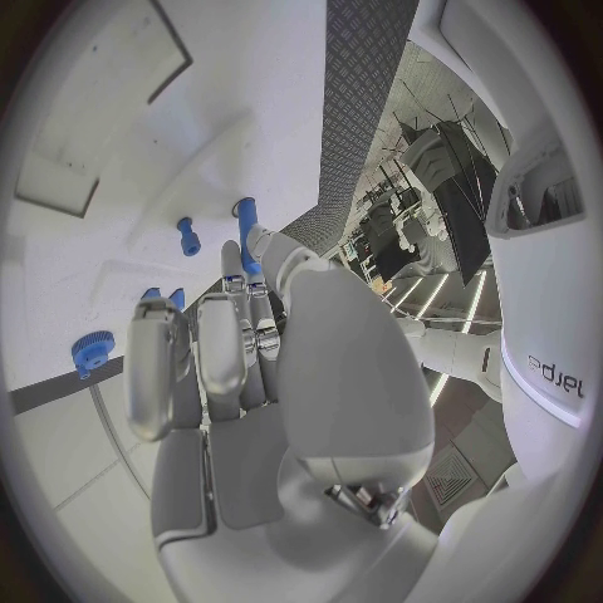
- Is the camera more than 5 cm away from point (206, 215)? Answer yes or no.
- yes
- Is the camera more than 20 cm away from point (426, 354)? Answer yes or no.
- yes
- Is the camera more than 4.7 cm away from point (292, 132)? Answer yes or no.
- yes
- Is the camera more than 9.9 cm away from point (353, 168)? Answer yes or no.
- yes
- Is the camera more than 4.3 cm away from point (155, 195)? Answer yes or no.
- yes
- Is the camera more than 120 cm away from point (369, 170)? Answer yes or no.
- yes
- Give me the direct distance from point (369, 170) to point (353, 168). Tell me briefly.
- Estimated: 202.7 cm.
